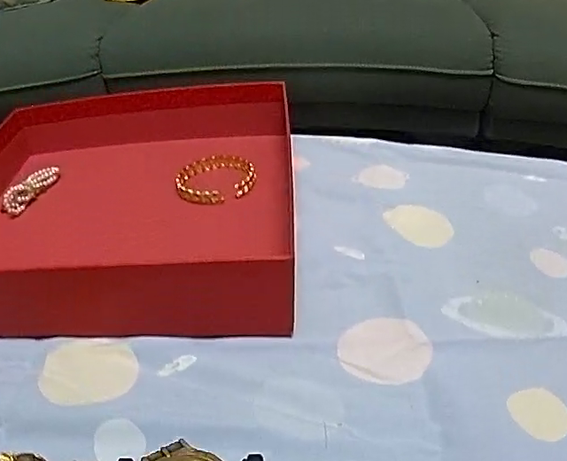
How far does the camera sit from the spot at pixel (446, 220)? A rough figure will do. 36 cm.
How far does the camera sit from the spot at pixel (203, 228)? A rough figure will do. 36 cm.
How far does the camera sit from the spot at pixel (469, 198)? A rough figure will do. 38 cm.
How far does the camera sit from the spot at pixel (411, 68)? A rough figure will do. 90 cm.
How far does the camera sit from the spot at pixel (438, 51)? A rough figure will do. 89 cm.
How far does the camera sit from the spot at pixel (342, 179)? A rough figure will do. 40 cm.
